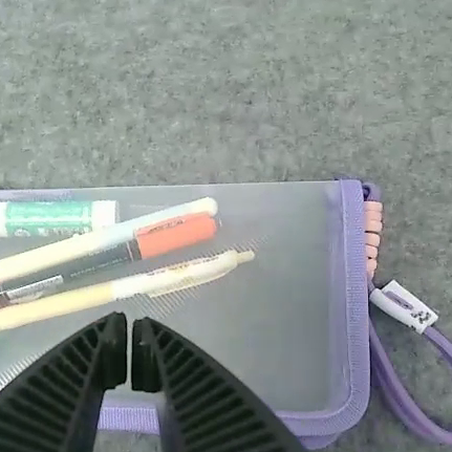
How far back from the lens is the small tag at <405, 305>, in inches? 9.4in
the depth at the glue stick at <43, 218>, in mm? 253mm
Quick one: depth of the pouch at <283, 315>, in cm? 24.5cm
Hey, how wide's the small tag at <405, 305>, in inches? 0.6in
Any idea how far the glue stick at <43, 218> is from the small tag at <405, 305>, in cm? 19.2cm
